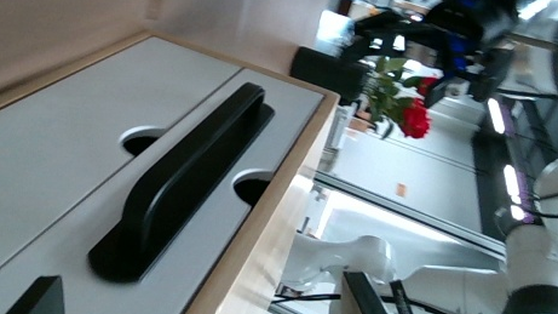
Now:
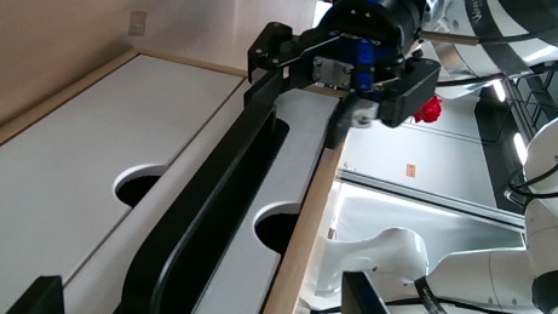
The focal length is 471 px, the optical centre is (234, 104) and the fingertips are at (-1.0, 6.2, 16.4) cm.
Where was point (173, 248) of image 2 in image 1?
[165, 183]
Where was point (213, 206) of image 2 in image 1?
[199, 162]
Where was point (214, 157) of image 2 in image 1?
[207, 122]
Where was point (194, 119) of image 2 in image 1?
[194, 95]
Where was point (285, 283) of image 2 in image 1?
[250, 227]
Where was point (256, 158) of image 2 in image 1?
[241, 132]
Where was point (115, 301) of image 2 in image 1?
[115, 221]
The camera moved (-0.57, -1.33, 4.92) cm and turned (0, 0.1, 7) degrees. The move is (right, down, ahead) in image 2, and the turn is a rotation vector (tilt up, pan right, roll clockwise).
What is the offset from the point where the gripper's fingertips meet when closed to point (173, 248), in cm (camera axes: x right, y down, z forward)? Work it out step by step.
Same point in image 1: (165, 183)
Lens distortion: small
With the camera's turn undone = (165, 183) rotated by (0, -0.1, -7) degrees = (174, 191)
Shift in y = 191 - 248 = -57 px
Pixels from centre = 191 - 104 = 87 px
Depth = (focal length × move down - pixels from centre × move ahead) / shift = (471 × (-1.33) - 87 × 4.92) / (-57) = (-626.43 - 428.04) / (-57) = -1054.47 / (-57) = 18.5 cm
Right of the camera = (x - centre x) × depth / focal length = (173 - 234) × 18.5 / 471 = -2.4 cm
Down from the camera = (y - centre y) × depth / focal length = (248 - 104) × 18.5 / 471 = 5.7 cm
From the fingertips = (right, down, depth) - fingertips = (-2.4, 5.7, 18.5) - (-1.0, 6.2, 16.4) = (-1.4, -0.5, 2.1) cm
Between the fingers? no
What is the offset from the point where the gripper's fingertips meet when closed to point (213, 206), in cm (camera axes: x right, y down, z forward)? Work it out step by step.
Same point in image 1: (199, 162)
Lens distortion: small
With the camera's turn undone = (199, 162) rotated by (0, -0.1, -7) degrees = (206, 166)
Shift in y = 166 - 206 = -40 px
Pixels from centre = 166 - 104 = 62 px
Depth = (focal length × move down - pixels from centre × move ahead) / shift = (471 × (-1.33) - 62 × 4.92) / (-40) = (-626.43 - 305.04) / (-40) = -931.47 / (-40) = 23.3 cm
Right of the camera = (x - centre x) × depth / focal length = (213 - 234) × 23.3 / 471 = -1.0 cm
Down from the camera = (y - centre y) × depth / focal length = (206 - 104) × 23.3 / 471 = 5.0 cm
From the fingertips = (right, down, depth) - fingertips = (-1.0, 5.0, 23.3) - (-1.0, 6.2, 16.4) = (0.0, -1.2, 6.9) cm
Between the fingers? no
